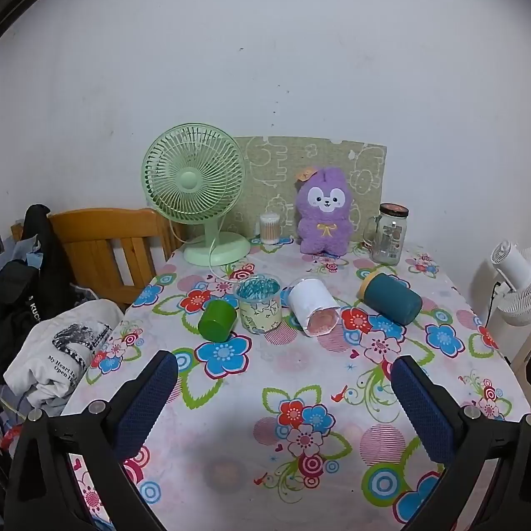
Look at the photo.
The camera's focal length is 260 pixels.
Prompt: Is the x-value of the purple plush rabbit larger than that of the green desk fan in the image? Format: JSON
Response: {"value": "yes"}

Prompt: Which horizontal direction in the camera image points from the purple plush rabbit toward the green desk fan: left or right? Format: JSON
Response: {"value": "left"}

